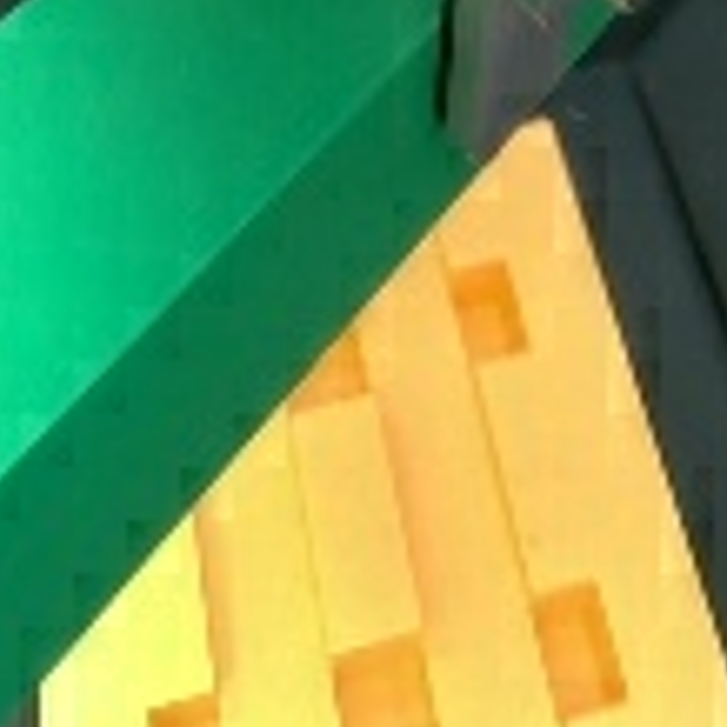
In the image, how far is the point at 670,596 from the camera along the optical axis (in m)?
0.376

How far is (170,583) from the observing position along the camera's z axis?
1.220 ft

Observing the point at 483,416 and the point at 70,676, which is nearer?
the point at 70,676

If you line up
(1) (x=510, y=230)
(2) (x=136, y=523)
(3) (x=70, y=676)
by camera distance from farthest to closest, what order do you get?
(1) (x=510, y=230) → (3) (x=70, y=676) → (2) (x=136, y=523)

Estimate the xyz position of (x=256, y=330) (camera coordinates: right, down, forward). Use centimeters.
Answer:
(-1.3, -0.3, 13.0)

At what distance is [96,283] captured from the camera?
0.370 ft

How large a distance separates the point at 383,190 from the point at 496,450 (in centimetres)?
26.2

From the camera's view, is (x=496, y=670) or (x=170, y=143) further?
(x=496, y=670)

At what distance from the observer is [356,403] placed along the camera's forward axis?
40.0 cm

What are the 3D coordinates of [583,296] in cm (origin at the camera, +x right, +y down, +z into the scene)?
(8.7, -2.0, 41.8)

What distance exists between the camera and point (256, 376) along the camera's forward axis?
136mm

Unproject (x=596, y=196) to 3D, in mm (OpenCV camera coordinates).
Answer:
(112, -61, 501)

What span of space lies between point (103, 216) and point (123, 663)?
0.266 m

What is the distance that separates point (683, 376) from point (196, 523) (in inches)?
8.70

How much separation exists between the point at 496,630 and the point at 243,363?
26.4 cm

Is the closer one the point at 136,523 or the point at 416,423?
the point at 136,523

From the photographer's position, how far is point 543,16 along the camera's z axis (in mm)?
135

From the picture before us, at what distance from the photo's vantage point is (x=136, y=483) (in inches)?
4.88

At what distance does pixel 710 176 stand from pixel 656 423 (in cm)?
9.4

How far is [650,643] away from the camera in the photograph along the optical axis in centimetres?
37.0

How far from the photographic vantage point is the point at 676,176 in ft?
1.636

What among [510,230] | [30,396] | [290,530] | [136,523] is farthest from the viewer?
[510,230]

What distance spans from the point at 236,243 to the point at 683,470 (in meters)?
0.368
